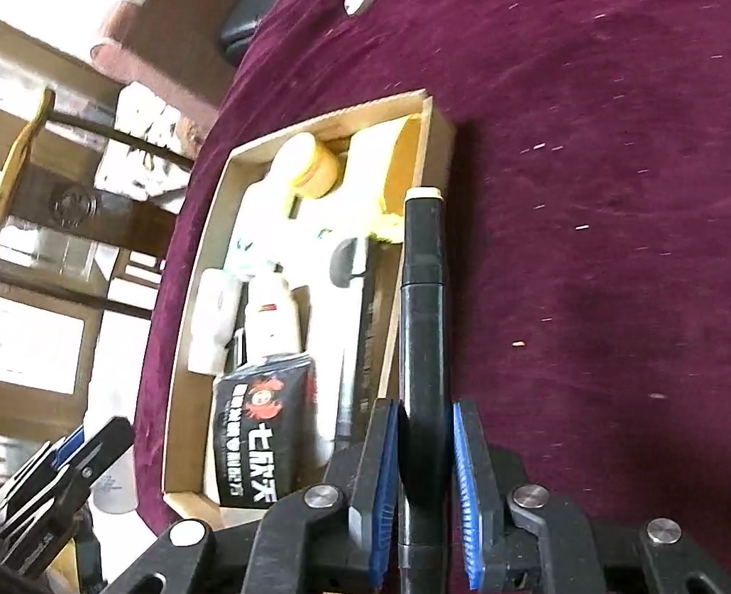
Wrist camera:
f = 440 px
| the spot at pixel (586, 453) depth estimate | 6.1 inches |
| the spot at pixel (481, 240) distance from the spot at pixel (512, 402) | 3.2 inches |
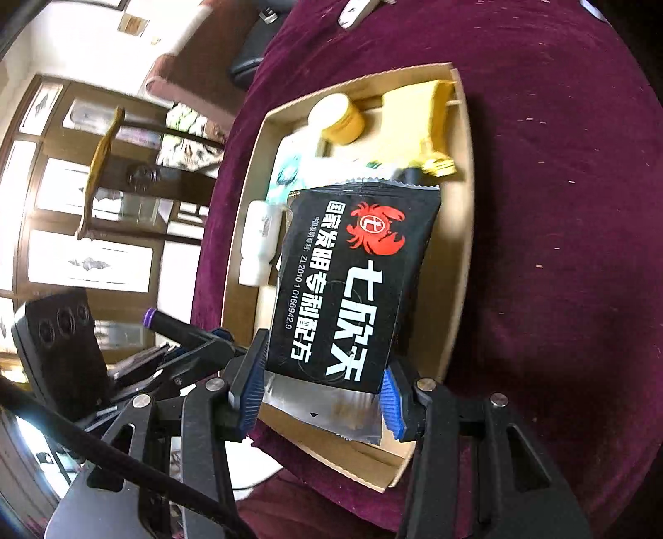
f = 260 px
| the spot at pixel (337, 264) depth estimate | 4.1 inches |
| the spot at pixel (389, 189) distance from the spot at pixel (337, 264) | 1.7 inches |
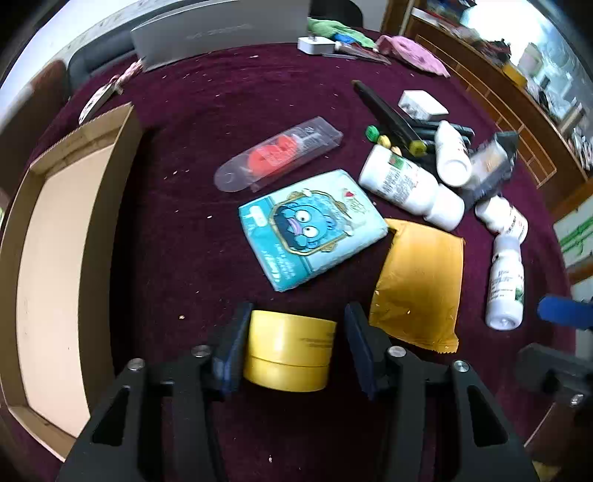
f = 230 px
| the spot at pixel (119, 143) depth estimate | 5.0 inches |
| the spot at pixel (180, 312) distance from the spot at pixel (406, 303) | 5.4 inches |
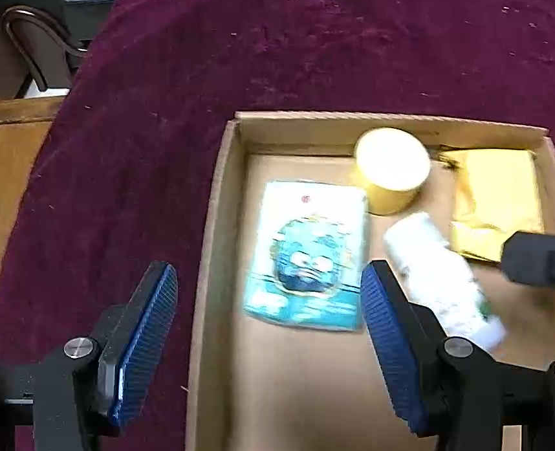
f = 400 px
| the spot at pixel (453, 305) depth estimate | 7.0 inches |
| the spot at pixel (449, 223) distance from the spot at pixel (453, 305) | 2.5 inches |
